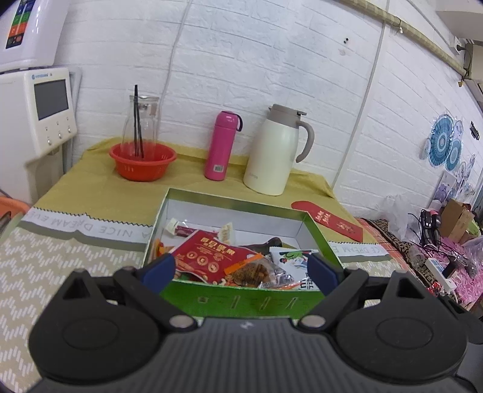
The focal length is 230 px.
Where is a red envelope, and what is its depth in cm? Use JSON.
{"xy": [327, 219], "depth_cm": 60.9}
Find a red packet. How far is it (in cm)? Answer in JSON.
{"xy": [208, 252], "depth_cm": 31.4}
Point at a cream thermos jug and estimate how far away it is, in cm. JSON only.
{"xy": [276, 151], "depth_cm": 61.0}
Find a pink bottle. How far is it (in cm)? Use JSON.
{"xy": [222, 145], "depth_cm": 60.9}
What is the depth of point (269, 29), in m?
0.53
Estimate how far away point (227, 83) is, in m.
0.59
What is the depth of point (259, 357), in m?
0.05
